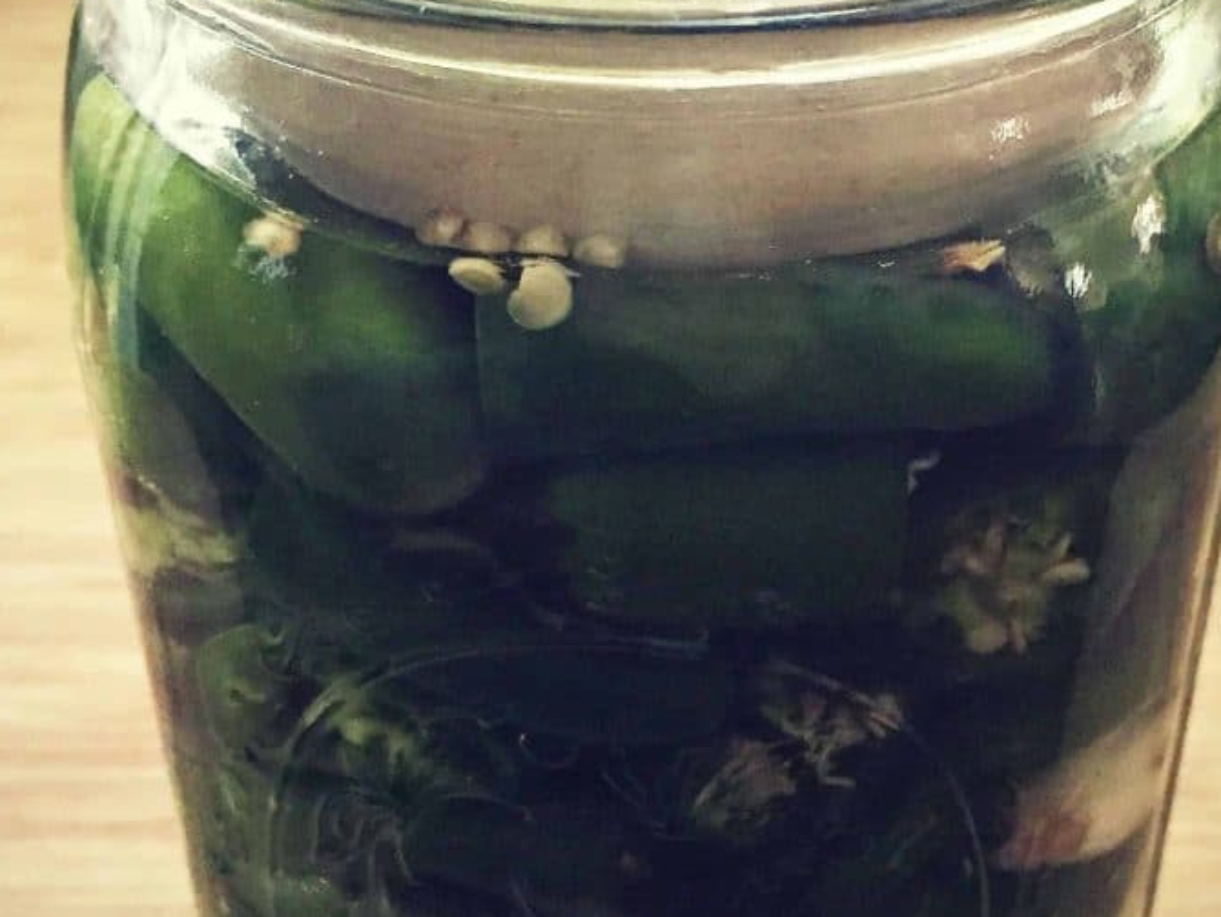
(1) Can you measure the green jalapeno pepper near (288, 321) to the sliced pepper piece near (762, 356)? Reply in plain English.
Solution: The real-world distance between the green jalapeno pepper near (288, 321) and the sliced pepper piece near (762, 356) is approximately 4 cm.
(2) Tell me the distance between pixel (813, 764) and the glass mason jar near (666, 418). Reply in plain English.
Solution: Pixel (813, 764) and the glass mason jar near (666, 418) sit about 4 cm from each other.
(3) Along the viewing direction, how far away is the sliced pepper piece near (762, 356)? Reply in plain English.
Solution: The sliced pepper piece near (762, 356) is at a depth of 25 cm.
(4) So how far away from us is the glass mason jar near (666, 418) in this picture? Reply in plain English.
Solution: Measured from the camera, the glass mason jar near (666, 418) is 25 cm away.
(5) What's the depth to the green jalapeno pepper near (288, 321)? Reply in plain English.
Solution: The distance between the lens and the green jalapeno pepper near (288, 321) is 26 cm.
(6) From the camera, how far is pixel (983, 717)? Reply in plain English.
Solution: The z-distance from the camera to pixel (983, 717) is 27 cm.
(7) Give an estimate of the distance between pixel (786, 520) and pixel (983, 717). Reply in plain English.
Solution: Pixel (786, 520) and pixel (983, 717) sit about 3 cm from each other.
